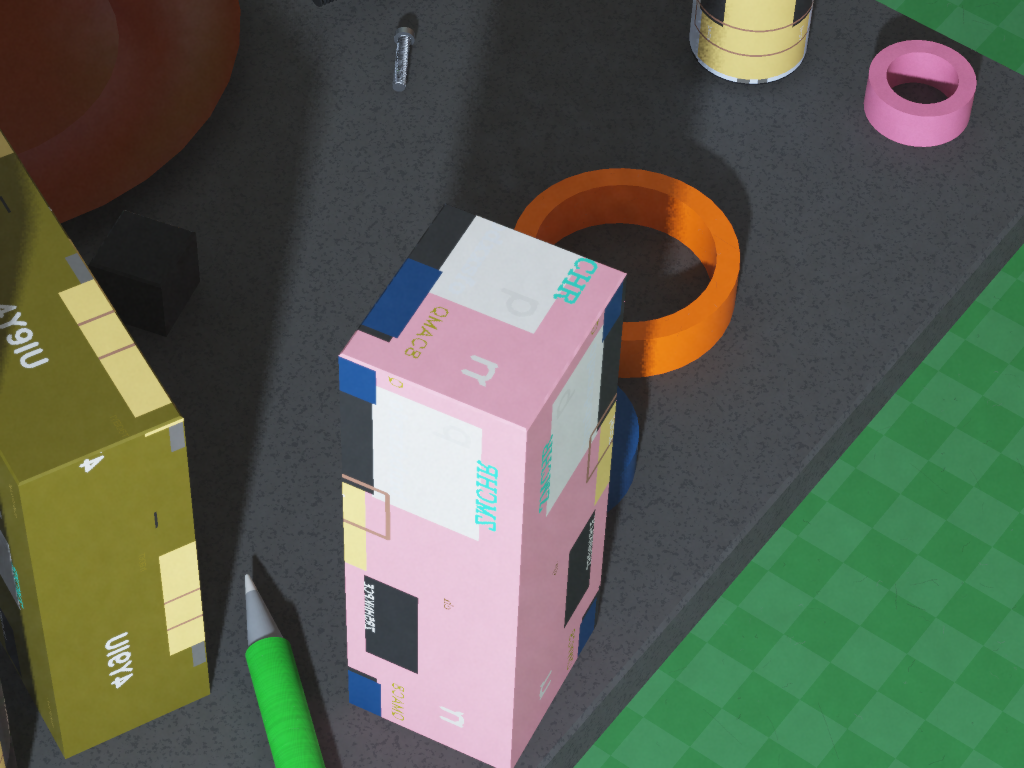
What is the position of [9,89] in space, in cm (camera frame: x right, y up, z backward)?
(-22.2, 13.0, -130.2)

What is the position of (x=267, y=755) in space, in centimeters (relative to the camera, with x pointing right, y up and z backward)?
(-9.1, -13.8, -109.5)

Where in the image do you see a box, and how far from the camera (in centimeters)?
(477,481), 96.5 centimeters

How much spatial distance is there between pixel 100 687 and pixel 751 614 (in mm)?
1244

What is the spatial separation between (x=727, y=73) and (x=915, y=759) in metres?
0.990

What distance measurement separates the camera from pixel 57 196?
1.251 m

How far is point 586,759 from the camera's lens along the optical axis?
2.181m

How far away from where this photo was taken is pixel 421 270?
97.3cm

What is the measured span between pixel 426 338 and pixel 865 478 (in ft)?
4.703

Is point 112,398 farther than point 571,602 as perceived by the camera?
No

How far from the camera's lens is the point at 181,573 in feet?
3.426

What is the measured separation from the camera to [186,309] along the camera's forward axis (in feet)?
4.037

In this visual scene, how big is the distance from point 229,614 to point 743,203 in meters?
0.302

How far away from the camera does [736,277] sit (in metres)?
1.218

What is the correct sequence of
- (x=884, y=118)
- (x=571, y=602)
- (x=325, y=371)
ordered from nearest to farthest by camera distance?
(x=571, y=602)
(x=325, y=371)
(x=884, y=118)

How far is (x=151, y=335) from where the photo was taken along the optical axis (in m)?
1.221

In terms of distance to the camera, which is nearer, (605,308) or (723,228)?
(605,308)

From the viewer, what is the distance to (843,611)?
227.0 centimetres
